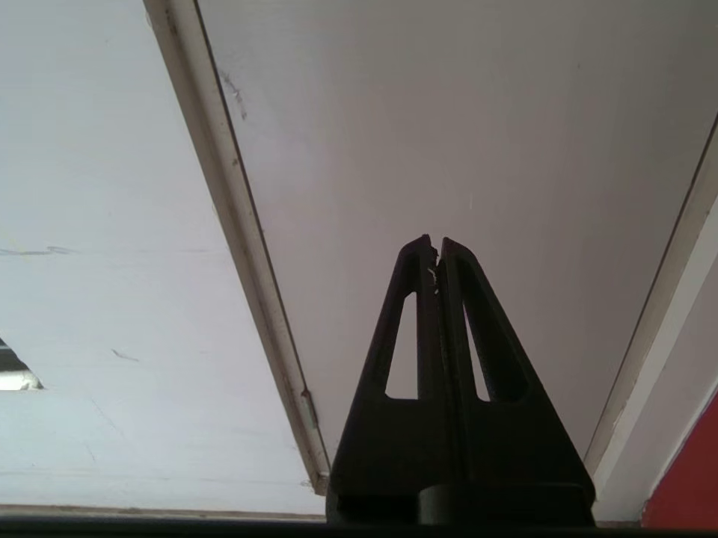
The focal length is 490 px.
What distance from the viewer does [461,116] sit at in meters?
0.494

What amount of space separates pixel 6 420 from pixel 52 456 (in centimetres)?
13.0

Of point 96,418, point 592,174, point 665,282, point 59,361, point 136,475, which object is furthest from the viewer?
point 136,475

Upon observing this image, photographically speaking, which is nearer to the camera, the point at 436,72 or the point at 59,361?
the point at 436,72

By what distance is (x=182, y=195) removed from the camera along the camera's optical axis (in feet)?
1.833

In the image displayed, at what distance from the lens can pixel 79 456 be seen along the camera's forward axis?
39.83 inches

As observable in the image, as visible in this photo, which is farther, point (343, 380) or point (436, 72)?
point (343, 380)

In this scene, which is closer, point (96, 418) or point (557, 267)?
point (557, 267)

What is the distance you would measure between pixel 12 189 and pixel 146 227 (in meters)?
0.150

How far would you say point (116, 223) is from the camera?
59.8 cm

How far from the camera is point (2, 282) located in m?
0.691

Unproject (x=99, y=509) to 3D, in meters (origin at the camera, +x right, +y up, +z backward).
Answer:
(-0.614, -0.574, -1.191)

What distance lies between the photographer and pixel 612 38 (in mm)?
429

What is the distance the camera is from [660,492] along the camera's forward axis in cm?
83.4

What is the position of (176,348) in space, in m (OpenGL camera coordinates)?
(-0.270, -0.119, -0.744)

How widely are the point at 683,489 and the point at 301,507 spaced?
74.9 centimetres

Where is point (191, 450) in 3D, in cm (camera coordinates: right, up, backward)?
(-31.7, -35.0, -95.0)

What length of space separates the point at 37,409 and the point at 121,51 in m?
0.730

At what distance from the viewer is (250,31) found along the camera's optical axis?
0.466 metres

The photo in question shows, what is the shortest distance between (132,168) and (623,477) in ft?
3.066

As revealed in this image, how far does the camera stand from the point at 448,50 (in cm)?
45.4

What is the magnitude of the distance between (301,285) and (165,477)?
643 millimetres

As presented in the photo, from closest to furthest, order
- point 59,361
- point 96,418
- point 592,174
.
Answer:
point 592,174
point 59,361
point 96,418
